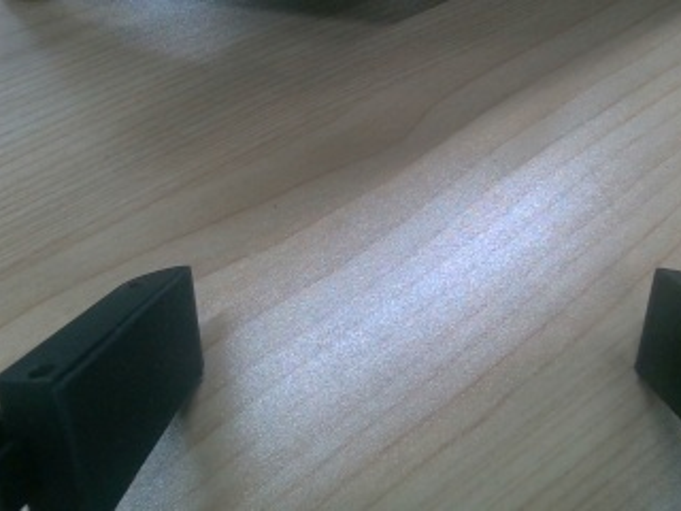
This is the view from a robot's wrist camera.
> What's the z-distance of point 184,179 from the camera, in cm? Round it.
Roughly 16cm
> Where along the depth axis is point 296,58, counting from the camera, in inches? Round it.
Roughly 7in
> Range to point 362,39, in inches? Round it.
Roughly 7in
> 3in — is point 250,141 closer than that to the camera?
No
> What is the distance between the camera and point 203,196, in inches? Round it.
Roughly 6in
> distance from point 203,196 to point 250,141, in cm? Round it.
Roughly 3cm
